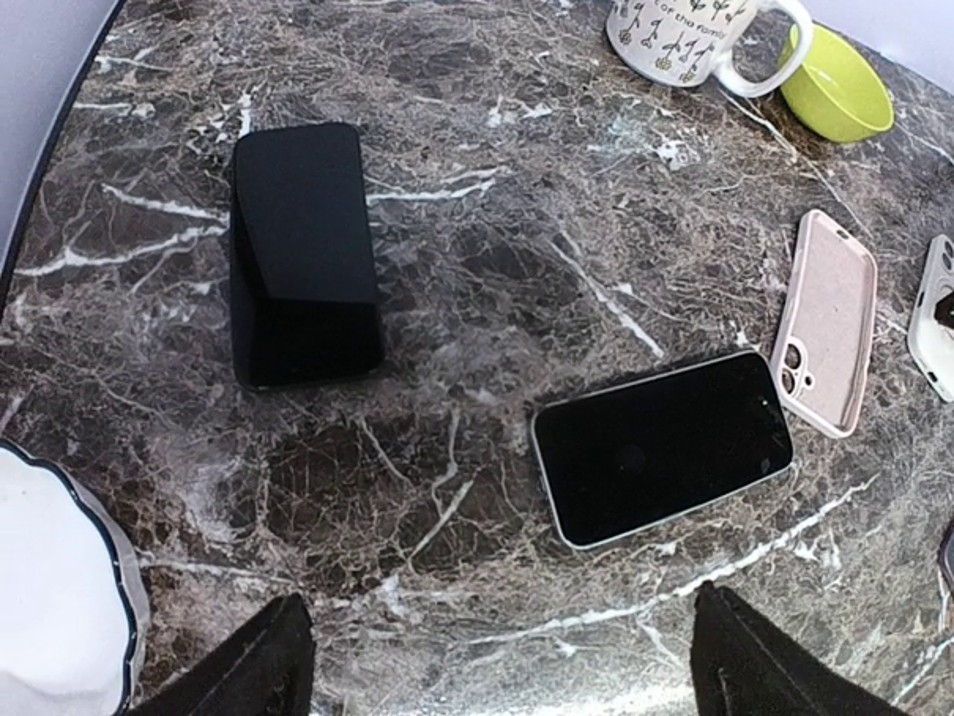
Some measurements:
What is the Euclidean distance from the gripper fingertips to the phone case at (825, 333), in centimetres? Reply in plain English.
Answer:
Around 30.8cm to the phone case at (825, 333).
